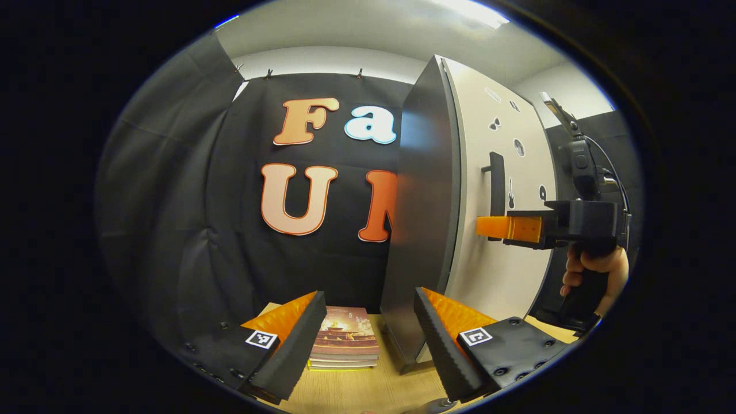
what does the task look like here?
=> Someone seems to be using a hand-held gripper to grab the cabinet's door handle, probably to open or close it.
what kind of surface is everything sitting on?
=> Light wooden tabletop
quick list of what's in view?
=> A tall cabinet, a stack of books or magazines, big letters on a black cloth, two gripper jaws in front, and another hand-held gripper on the right.
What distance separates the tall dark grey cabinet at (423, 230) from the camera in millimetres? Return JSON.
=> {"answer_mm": 347}
